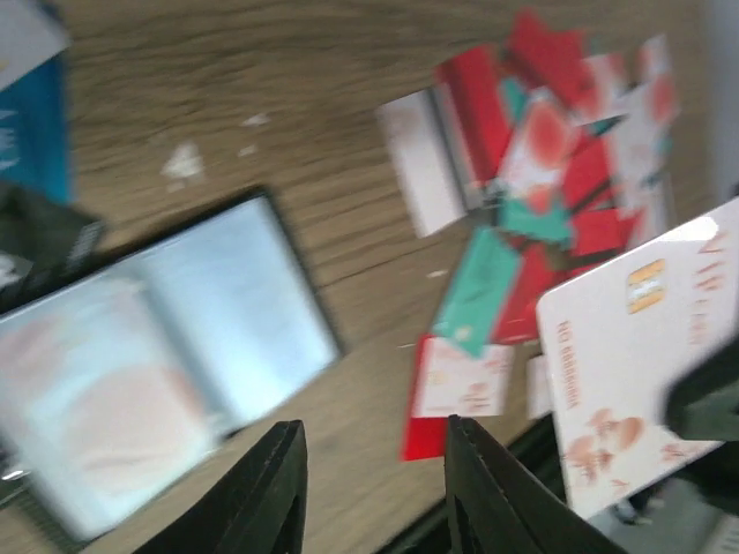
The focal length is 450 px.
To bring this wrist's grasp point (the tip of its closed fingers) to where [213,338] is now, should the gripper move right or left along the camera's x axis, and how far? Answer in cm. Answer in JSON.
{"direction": "left", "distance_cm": 7.5}

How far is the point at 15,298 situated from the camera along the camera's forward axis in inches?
6.84

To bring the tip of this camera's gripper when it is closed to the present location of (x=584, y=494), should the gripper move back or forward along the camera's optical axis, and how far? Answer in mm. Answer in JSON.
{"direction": "forward", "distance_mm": 24}

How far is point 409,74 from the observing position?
0.277 m

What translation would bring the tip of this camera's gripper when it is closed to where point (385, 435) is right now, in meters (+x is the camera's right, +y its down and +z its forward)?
(0.006, 0.064, 0.193)

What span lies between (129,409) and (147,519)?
0.062 meters

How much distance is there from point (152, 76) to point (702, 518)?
2.544ft

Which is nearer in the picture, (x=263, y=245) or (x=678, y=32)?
(x=263, y=245)

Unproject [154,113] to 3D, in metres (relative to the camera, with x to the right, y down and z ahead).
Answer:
(-0.097, -0.074, 0.198)

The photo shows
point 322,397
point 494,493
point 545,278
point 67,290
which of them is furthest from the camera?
point 545,278

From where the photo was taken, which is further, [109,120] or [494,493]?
[109,120]

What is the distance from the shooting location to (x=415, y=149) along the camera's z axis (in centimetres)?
28.4

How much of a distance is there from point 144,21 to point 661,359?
230 millimetres

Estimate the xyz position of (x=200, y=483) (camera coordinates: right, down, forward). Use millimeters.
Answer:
(-86, 100, 222)

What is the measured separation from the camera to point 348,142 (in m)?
0.256

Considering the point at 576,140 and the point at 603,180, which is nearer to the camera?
the point at 576,140

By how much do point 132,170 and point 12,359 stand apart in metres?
0.087

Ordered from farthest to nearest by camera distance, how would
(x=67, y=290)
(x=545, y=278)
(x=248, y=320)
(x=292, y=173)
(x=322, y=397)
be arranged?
(x=545, y=278) > (x=322, y=397) > (x=292, y=173) > (x=248, y=320) > (x=67, y=290)

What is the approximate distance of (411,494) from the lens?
12.00 inches

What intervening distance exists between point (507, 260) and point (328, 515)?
0.214 metres

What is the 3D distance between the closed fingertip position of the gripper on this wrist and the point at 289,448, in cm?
2.3

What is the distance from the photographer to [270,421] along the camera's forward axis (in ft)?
0.793

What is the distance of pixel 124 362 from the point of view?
0.609ft

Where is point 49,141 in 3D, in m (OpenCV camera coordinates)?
(-0.129, -0.055, 0.177)

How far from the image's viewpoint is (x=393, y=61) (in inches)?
10.62

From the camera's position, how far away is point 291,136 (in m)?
0.236

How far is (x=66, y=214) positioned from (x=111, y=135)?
0.124ft
